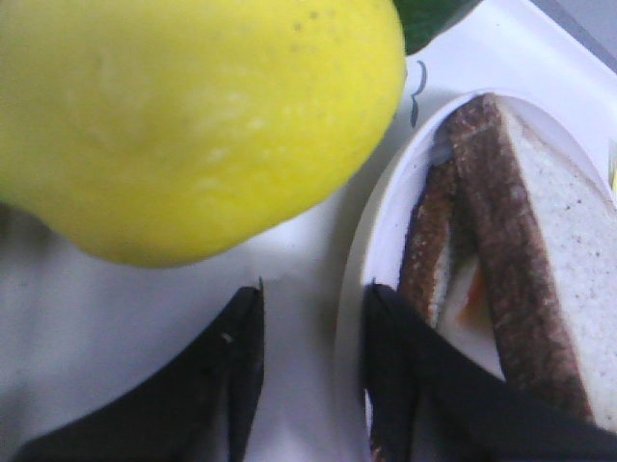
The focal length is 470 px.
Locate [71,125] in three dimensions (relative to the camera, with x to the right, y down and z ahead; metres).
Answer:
(-0.035, -0.012, 0.071)

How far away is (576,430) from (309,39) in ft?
0.223

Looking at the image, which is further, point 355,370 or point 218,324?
point 355,370

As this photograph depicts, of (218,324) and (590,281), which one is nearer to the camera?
(218,324)

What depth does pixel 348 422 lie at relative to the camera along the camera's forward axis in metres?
0.116

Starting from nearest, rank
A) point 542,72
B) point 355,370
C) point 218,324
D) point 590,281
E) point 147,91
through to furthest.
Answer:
point 147,91, point 218,324, point 355,370, point 590,281, point 542,72

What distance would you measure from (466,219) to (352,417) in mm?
74

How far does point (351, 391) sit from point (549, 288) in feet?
0.202

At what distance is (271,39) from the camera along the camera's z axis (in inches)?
2.89

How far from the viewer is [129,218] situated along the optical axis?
74 millimetres

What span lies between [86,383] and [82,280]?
0.071 feet

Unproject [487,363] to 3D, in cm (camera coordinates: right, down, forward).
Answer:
(5.4, 4.7, 14.5)

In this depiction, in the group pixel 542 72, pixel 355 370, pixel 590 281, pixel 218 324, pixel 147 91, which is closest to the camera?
pixel 147 91

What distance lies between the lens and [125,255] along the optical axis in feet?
0.263

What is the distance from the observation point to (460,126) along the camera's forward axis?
0.157 metres

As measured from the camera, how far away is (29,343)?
0.310ft

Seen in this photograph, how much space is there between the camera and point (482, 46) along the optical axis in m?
0.222

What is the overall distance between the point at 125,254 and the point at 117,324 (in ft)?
0.111

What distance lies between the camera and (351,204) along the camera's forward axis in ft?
0.509

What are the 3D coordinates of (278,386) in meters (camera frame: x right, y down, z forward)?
(-0.008, 0.048, 0.129)

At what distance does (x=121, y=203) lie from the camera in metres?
0.073
